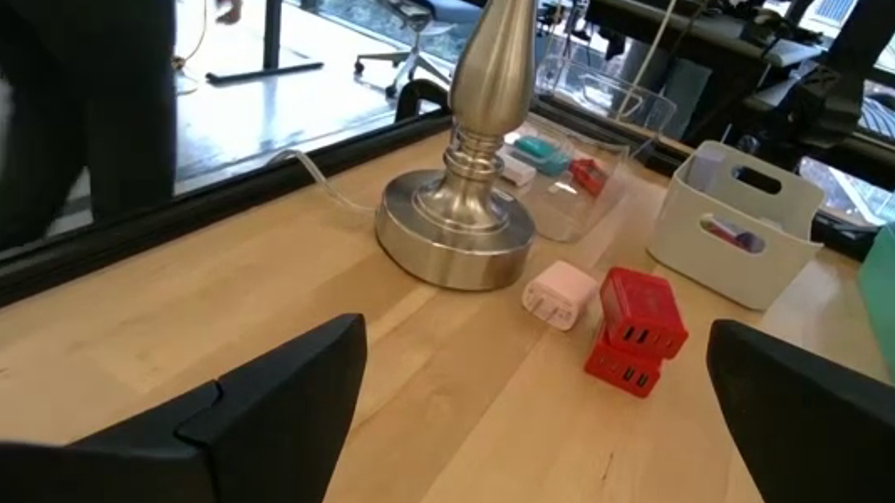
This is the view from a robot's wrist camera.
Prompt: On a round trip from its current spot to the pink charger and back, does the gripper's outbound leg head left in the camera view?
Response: no

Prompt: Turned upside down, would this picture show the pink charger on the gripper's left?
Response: yes

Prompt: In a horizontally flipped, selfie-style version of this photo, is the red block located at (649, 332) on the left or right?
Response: left

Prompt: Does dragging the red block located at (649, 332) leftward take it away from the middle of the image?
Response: no

